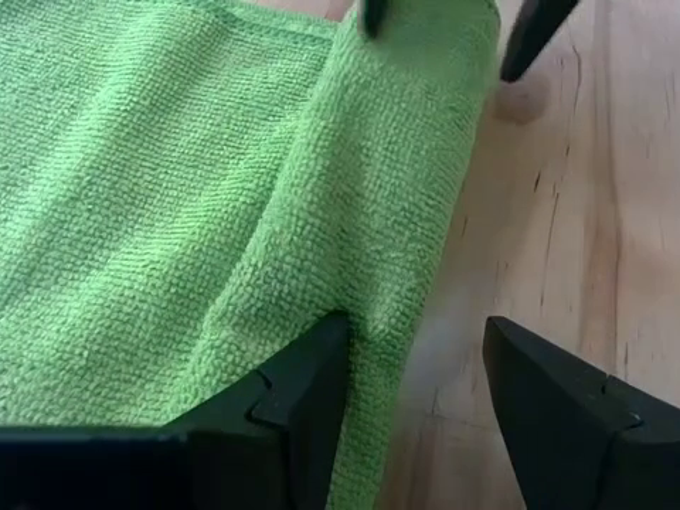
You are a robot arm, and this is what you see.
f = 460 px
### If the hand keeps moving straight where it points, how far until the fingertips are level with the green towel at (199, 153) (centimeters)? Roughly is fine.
Close to 5 centimeters.

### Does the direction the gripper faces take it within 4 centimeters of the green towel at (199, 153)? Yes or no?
no

